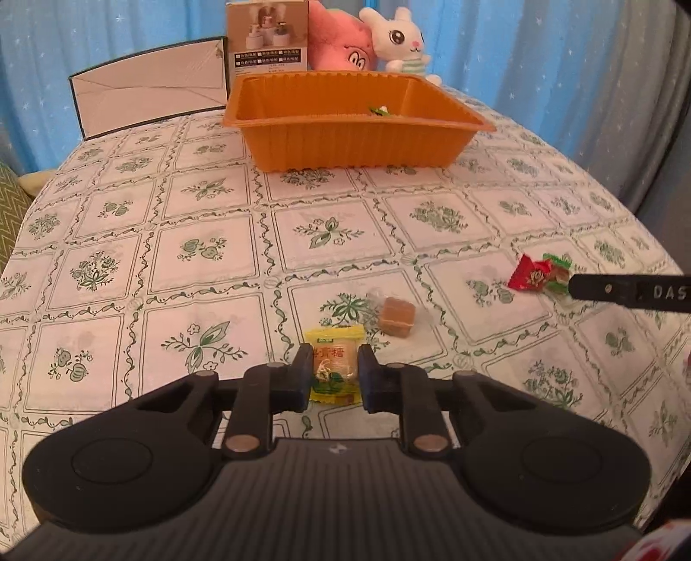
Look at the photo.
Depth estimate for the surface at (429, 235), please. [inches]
10.3
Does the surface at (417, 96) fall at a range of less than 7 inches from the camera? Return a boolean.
False
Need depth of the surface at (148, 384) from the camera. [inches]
6.2
